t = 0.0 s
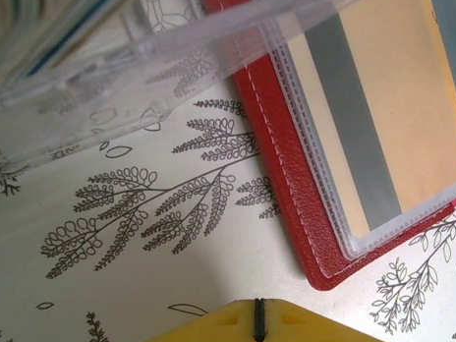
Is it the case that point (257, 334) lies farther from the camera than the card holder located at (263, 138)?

No

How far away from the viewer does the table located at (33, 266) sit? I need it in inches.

3.5 in

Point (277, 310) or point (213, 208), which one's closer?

Point (277, 310)

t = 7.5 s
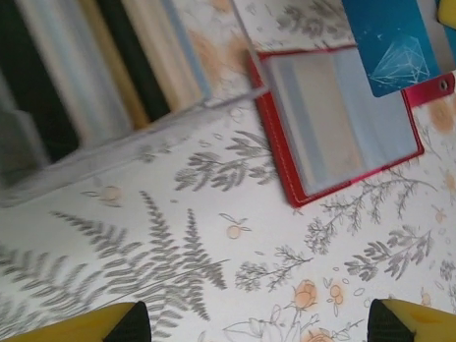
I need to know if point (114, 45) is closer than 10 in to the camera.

Yes

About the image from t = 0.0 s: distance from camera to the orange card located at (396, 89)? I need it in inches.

4.4 in

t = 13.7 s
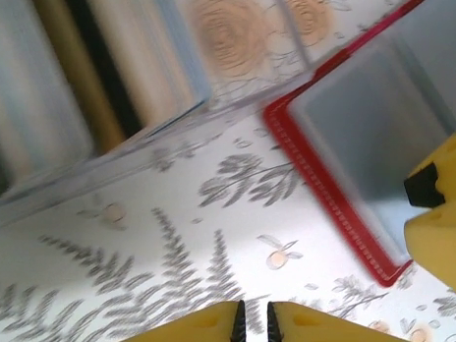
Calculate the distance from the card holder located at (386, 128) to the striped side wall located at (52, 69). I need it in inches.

6.1 in

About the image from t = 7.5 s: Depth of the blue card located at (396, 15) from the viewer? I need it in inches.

8.1 in

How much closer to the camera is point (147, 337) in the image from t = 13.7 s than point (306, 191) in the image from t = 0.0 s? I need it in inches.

1.2 in

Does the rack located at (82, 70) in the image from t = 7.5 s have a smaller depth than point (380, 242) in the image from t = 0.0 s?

No

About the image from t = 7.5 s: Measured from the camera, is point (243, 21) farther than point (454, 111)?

No

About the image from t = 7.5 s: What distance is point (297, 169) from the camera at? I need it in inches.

9.8 in

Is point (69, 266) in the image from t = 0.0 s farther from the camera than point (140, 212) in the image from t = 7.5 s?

No

